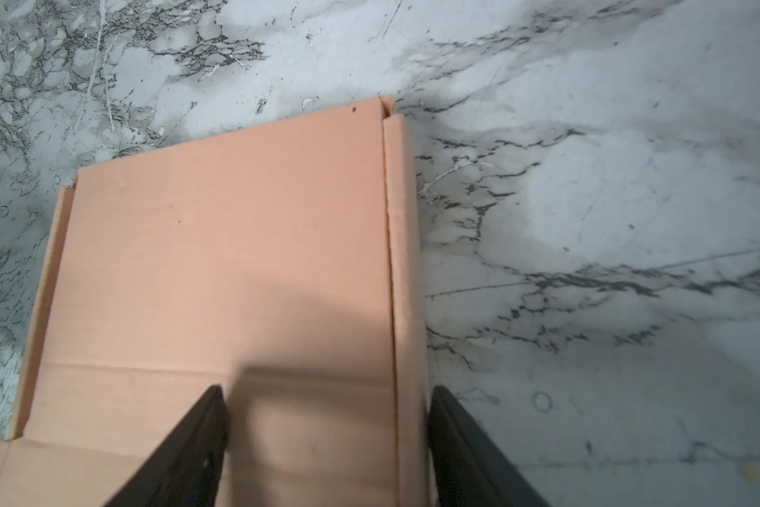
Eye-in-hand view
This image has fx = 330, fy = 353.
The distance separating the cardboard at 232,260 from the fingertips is 5.4 cm.
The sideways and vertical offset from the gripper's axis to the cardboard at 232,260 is 3.5 cm left and 2.8 cm up.
